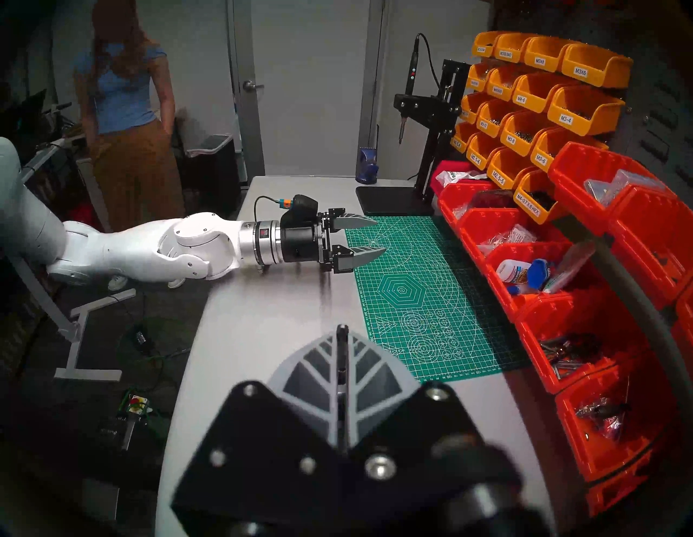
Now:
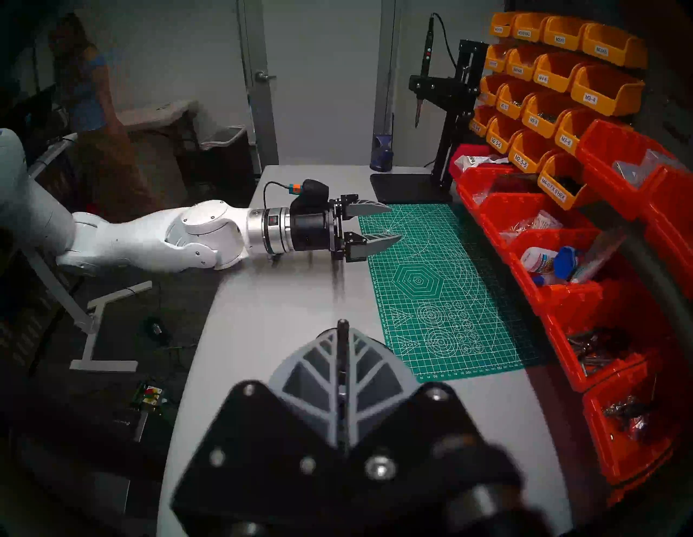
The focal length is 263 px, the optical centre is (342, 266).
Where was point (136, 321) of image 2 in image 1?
[120, 329]
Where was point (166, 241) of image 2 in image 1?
[158, 251]
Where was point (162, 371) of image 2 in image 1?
[147, 381]
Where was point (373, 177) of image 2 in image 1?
[358, 189]
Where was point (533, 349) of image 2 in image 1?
[510, 354]
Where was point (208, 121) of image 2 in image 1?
[195, 129]
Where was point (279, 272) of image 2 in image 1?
[268, 282]
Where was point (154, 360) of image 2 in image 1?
[138, 369]
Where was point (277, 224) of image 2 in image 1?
[268, 237]
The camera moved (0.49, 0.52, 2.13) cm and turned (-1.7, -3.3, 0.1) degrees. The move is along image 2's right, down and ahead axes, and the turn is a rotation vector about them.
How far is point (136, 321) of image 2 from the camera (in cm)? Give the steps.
In image 1: (120, 329)
Lens distortion: too large to triangulate
Depth ≈ 140.2 cm
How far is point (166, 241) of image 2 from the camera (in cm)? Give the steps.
In image 1: (158, 251)
Lens distortion: too large to triangulate
Depth ≈ 38.7 cm
